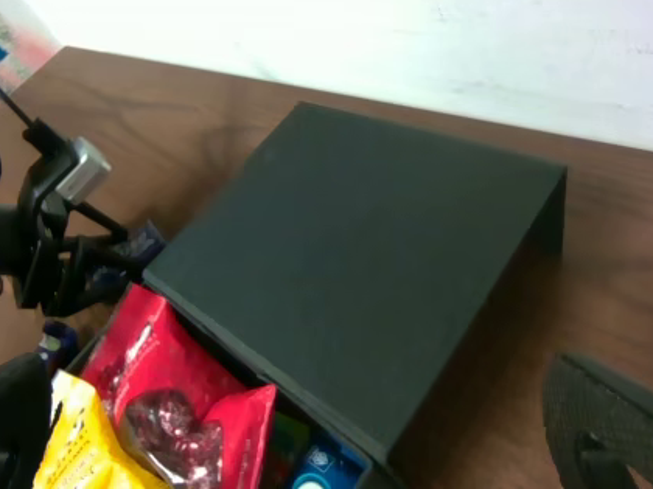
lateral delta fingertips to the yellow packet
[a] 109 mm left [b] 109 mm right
[a]
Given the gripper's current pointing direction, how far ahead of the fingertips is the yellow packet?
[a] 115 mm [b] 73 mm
[a]
